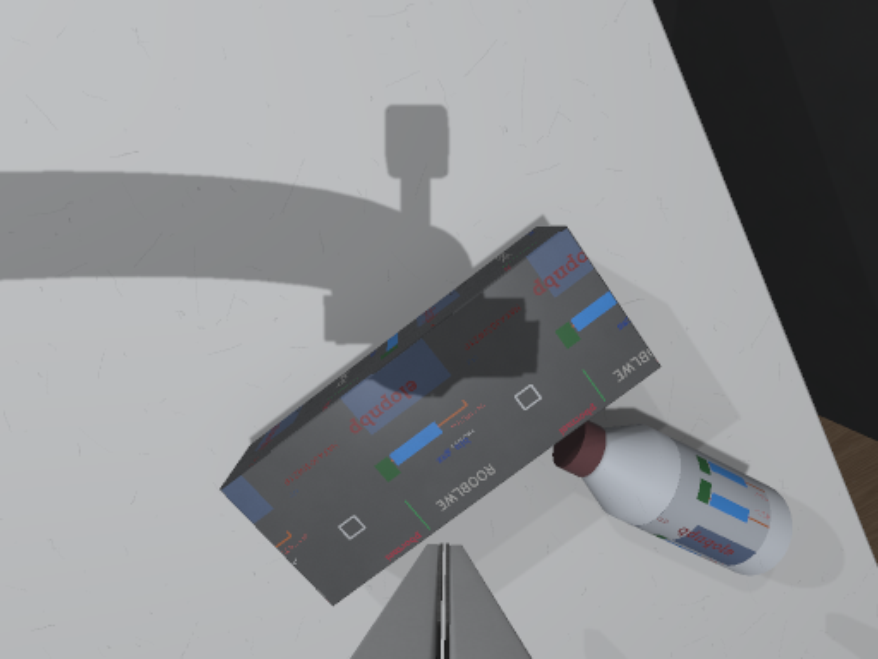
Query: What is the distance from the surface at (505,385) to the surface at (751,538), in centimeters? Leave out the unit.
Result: 15.7
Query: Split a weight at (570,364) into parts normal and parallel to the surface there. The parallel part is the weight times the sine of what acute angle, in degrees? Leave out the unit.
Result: 0
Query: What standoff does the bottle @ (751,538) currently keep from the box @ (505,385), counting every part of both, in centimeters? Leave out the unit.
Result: 1.0
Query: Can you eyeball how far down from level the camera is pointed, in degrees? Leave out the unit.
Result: 78
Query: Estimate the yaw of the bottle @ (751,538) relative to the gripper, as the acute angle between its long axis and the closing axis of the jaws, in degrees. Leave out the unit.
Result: 27
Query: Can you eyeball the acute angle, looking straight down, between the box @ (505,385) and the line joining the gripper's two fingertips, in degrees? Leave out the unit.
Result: 38
